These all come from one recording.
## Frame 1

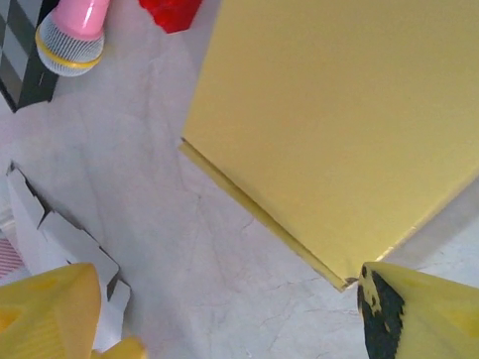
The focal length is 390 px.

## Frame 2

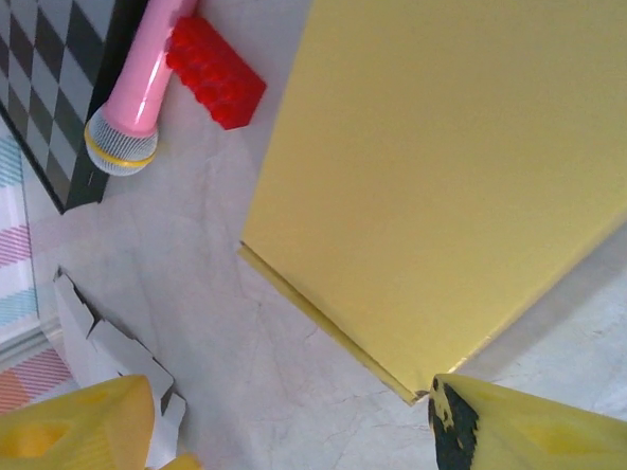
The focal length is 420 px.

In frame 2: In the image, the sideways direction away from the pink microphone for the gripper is right.
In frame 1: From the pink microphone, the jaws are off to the right as seen in the photo.
